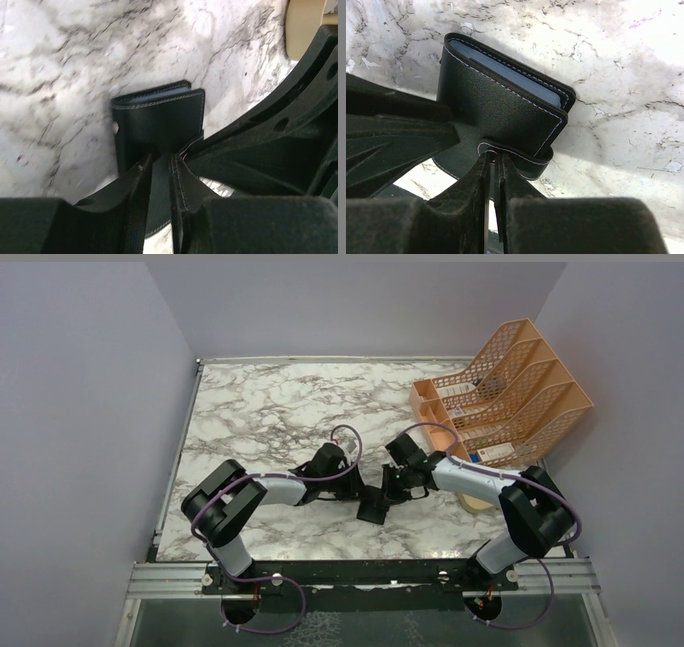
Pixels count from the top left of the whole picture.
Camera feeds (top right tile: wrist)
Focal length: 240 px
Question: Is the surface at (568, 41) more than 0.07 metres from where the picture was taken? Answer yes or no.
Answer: Yes.

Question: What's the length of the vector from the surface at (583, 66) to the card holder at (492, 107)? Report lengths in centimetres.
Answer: 5.1 centimetres.

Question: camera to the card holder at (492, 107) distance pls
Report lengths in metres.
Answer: 0.131 metres.

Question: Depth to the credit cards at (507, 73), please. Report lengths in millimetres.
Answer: 125 millimetres.

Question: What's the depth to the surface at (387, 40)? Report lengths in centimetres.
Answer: 15.3 centimetres.

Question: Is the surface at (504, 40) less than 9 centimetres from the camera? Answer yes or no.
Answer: No.

